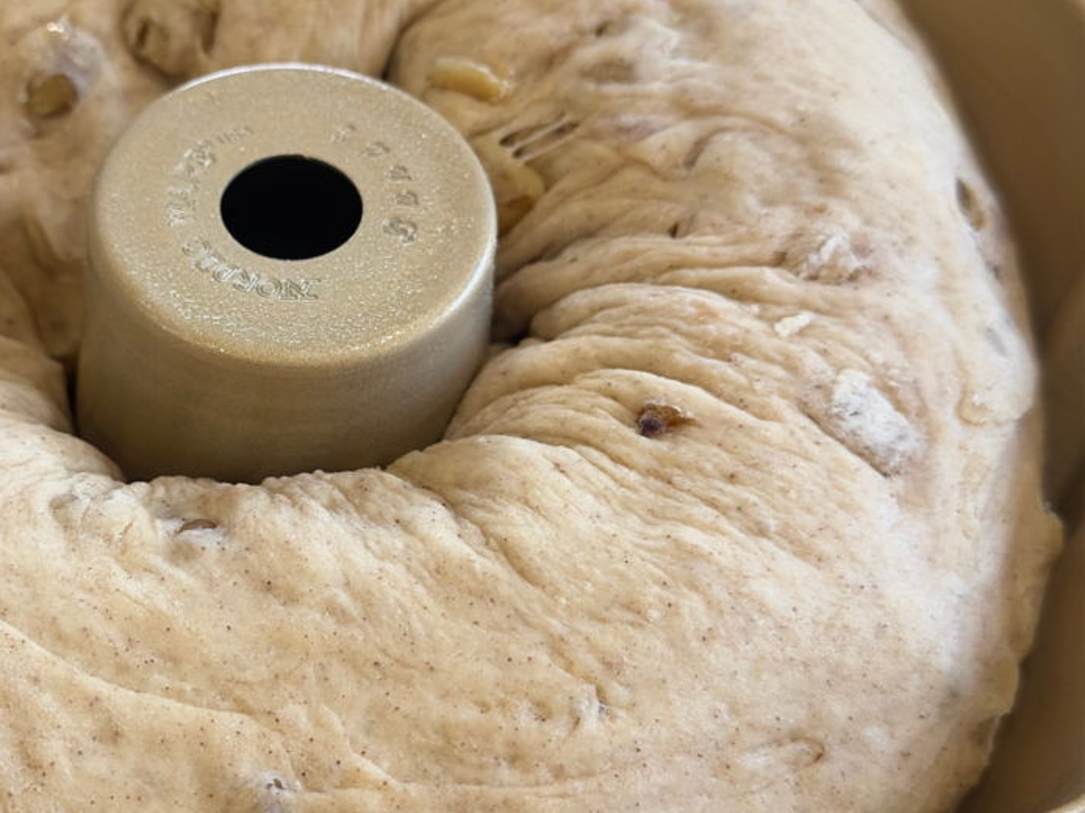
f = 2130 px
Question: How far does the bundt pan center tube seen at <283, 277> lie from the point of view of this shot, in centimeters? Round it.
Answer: Roughly 30 cm from the viewpoint.

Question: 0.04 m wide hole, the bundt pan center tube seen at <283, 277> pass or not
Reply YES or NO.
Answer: NO

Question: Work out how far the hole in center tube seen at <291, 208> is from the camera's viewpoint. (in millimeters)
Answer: Depth: 318 mm.

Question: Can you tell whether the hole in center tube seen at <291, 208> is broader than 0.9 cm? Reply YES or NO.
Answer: YES

